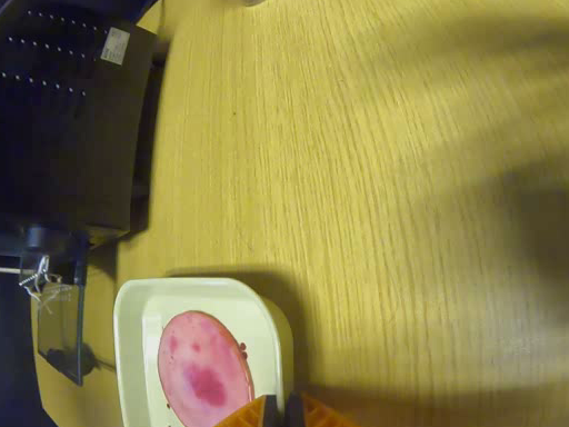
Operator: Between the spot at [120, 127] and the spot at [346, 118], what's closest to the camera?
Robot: spot at [346, 118]
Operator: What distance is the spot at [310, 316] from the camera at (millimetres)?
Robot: 163
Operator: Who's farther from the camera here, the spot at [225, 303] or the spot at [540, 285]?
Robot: spot at [225, 303]
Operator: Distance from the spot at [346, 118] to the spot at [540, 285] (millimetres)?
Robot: 119
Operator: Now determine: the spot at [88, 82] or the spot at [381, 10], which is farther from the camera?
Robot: spot at [88, 82]
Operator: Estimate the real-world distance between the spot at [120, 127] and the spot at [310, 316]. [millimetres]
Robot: 233
